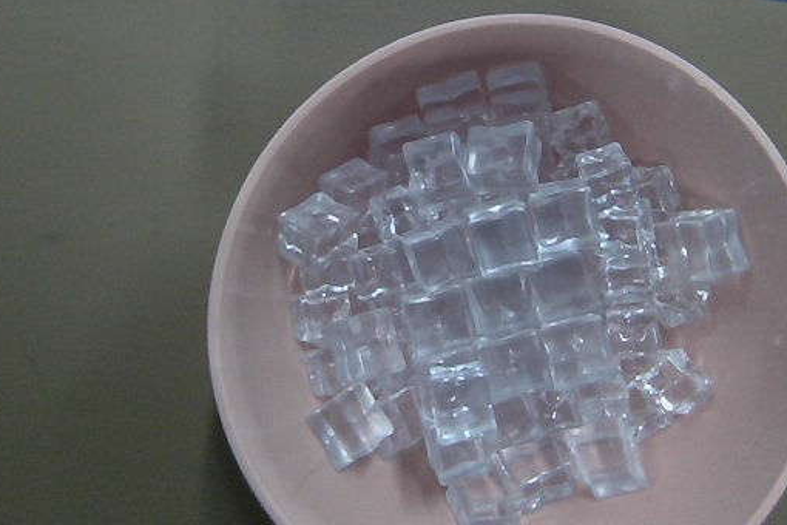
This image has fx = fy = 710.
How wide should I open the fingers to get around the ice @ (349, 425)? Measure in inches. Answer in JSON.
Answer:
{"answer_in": 1.0}
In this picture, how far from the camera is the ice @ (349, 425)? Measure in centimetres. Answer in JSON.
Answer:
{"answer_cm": 27.8}
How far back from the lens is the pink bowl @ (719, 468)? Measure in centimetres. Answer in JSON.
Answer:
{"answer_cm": 25.4}
